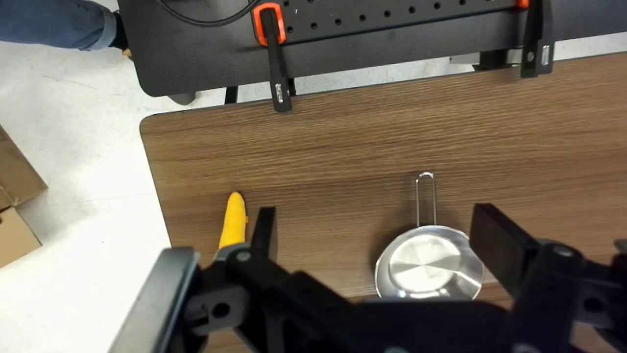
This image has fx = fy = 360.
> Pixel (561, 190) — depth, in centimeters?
44.3 cm
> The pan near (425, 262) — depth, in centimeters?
47.0 cm
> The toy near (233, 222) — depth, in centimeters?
41.8 cm
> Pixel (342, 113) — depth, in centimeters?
41.4 cm
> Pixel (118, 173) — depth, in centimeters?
121.3 cm
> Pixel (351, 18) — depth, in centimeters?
36.7 cm
